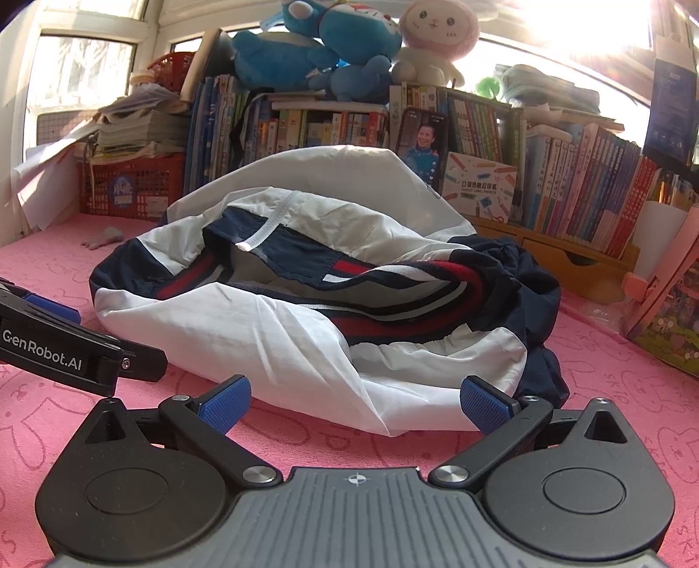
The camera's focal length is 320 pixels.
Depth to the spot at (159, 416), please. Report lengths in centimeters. It's 7.6 centimeters away.
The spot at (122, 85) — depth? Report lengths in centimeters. 59.5 centimeters, roughly.
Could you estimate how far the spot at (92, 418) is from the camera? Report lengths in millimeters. About 64 millimeters.
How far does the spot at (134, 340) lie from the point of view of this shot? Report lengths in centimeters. Approximately 19.5 centimeters.
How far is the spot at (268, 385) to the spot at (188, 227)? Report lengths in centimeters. 19.7 centimeters or so.
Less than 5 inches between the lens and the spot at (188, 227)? No
